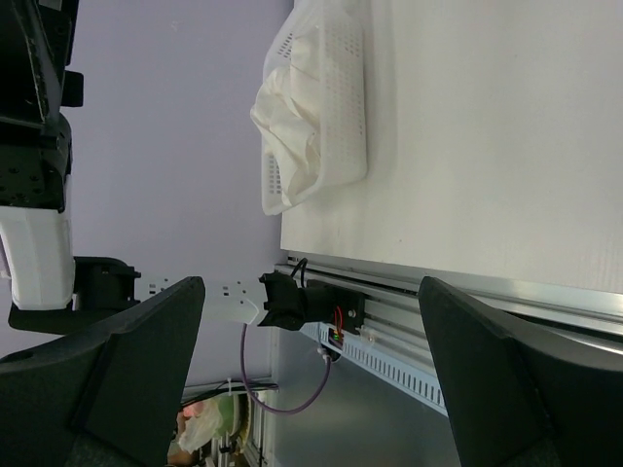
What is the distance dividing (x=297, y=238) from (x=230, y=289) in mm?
309

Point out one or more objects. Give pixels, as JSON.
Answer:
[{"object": "mesh basket", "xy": [341, 96]}]

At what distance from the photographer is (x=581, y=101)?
1.088ft

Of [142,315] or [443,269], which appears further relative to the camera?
[443,269]

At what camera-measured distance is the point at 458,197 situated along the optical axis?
452mm

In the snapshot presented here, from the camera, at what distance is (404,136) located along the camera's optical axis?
0.544 metres

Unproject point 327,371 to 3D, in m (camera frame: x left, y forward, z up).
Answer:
(-0.022, 0.681, -0.239)

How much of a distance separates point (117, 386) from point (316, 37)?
59.7 cm

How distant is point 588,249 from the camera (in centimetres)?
32.2

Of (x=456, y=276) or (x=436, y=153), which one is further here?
(x=436, y=153)

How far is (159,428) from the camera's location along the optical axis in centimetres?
10.8

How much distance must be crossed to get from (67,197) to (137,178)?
1.693 ft

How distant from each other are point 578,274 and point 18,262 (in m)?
0.521

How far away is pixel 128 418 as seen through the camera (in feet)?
0.296

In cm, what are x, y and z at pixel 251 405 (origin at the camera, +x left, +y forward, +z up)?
(18.2, 108.2, -47.8)

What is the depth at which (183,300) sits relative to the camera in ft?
0.417

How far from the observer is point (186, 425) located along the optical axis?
1.104 meters

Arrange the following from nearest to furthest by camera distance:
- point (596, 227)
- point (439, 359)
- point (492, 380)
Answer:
point (492, 380)
point (439, 359)
point (596, 227)
